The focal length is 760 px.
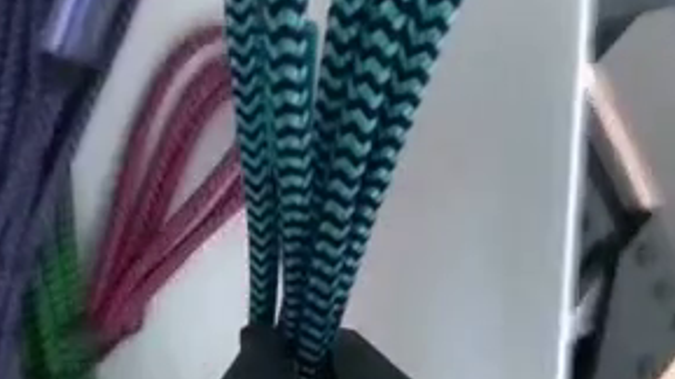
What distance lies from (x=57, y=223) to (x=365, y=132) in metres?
0.082

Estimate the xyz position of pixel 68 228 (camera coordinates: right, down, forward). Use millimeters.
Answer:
(-53, 8, 144)

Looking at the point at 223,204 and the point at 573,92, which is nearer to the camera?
the point at 573,92

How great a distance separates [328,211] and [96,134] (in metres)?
0.091

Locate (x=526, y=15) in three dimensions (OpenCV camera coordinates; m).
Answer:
(0.031, -0.029, 0.135)

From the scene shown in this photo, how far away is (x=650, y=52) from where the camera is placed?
1.713 meters

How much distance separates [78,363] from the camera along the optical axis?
0.483 feet

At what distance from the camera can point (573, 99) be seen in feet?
0.437

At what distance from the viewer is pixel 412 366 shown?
0.184m

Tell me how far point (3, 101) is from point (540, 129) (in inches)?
3.66

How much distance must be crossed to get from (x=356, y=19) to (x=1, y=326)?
9.2cm

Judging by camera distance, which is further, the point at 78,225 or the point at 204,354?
the point at 204,354

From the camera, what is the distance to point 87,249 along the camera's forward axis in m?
0.165

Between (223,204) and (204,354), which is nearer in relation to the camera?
(223,204)

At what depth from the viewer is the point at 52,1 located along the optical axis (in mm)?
124

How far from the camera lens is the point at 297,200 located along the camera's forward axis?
88 millimetres

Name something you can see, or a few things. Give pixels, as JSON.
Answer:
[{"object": "purple cable", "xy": [26, 153]}, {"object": "teal cable", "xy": [356, 61]}, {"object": "dark red cable", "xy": [159, 200]}, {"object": "green cable", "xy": [50, 328]}]

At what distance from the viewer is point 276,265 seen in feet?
0.315
